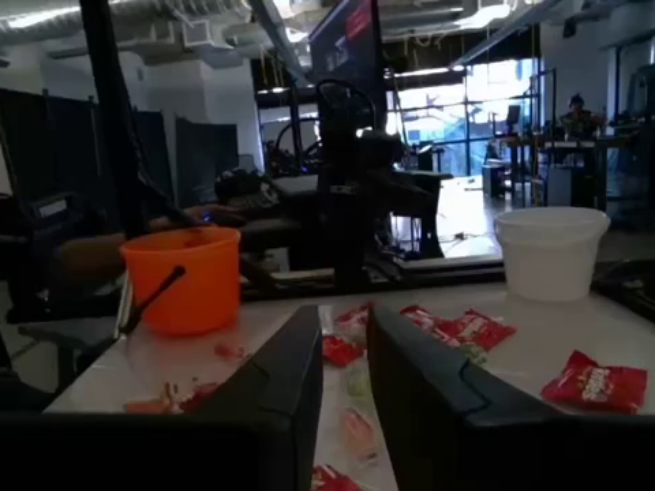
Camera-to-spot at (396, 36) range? 5.03m
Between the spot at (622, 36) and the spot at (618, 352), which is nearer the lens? the spot at (618, 352)
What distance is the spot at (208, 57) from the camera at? 4.76m
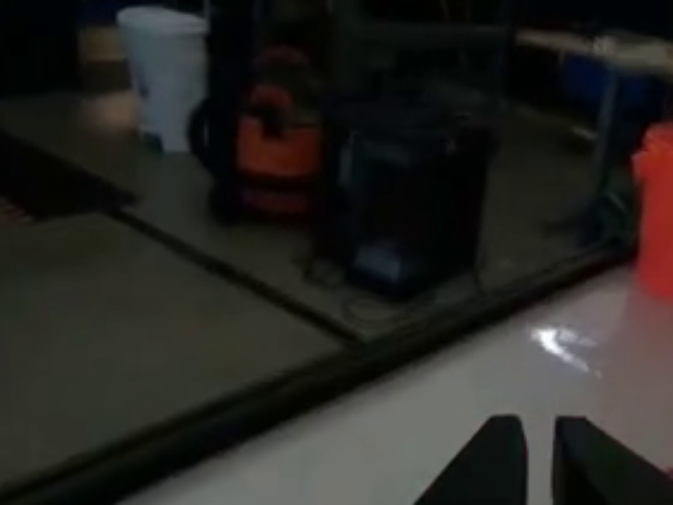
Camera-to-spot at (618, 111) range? 3.42m
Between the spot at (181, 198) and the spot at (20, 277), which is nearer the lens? the spot at (20, 277)
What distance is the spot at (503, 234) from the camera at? 3.13m
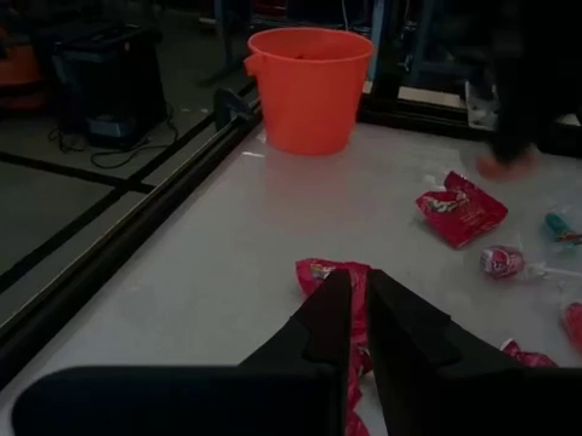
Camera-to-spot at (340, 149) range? 0.48m
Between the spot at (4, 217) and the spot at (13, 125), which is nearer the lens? the spot at (4, 217)
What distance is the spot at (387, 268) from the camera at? 0.33m
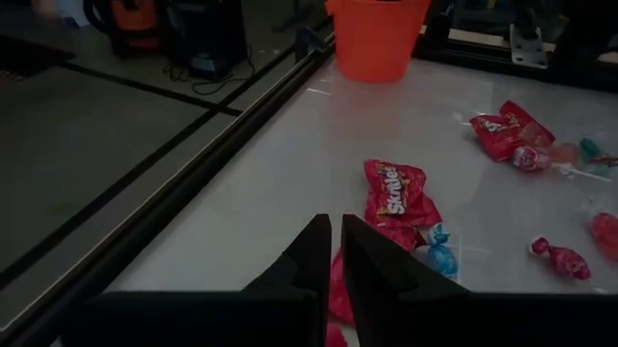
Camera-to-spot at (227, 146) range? 0.34m
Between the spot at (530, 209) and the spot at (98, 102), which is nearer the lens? the spot at (530, 209)
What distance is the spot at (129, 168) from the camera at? 1.54m
